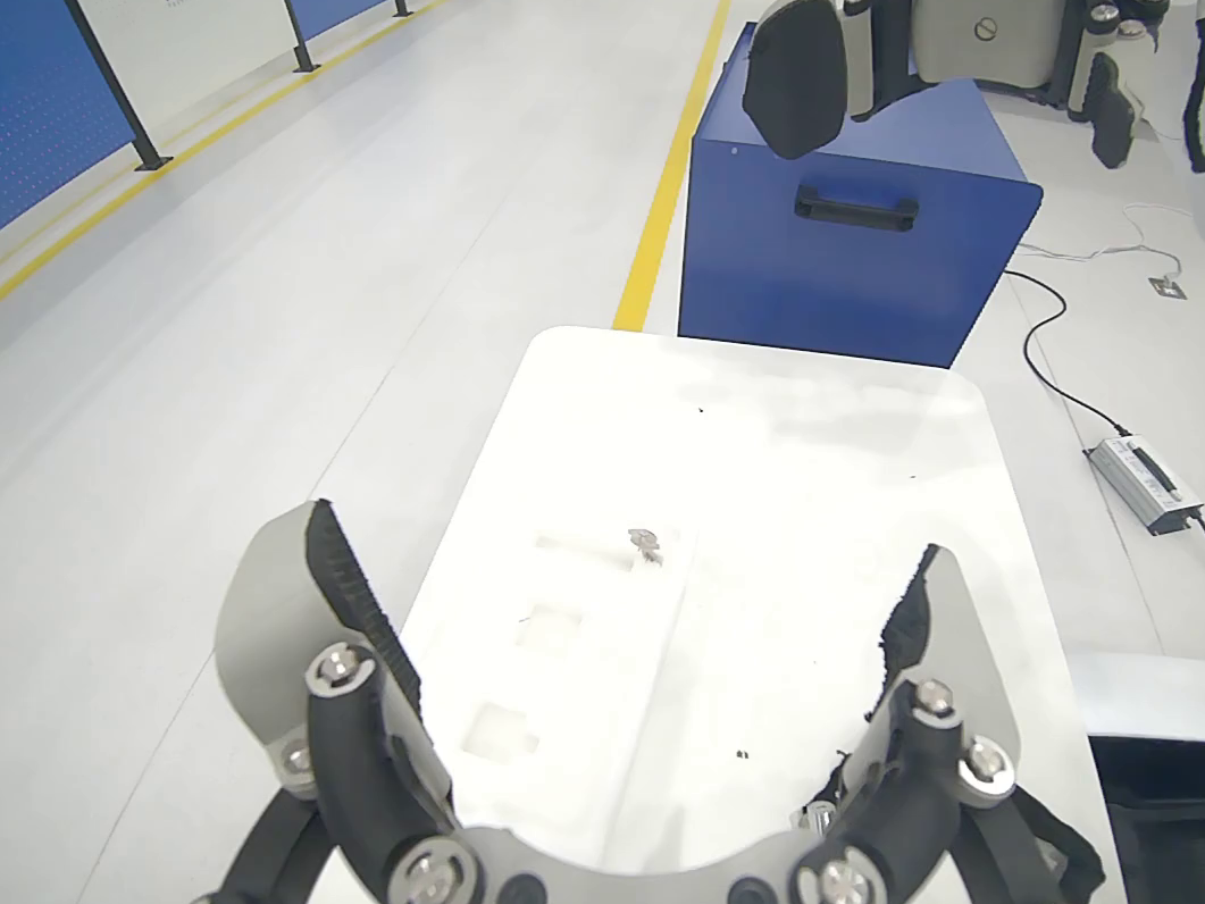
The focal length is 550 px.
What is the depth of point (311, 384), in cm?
156.7
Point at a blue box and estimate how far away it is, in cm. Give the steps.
Position in the image: (867, 247)
Edges: (689, 172), (1009, 255)
Size in pixels = sqrt((1009 - 689)^2 + (255 - 172)^2) = 331 px
Real size ≈ 40.6 cm
Depth = focal length * real size / size in pixels = 550 * 40.6 / 331 = 67.5 cm
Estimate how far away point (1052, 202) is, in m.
2.403
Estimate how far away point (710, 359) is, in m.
0.725
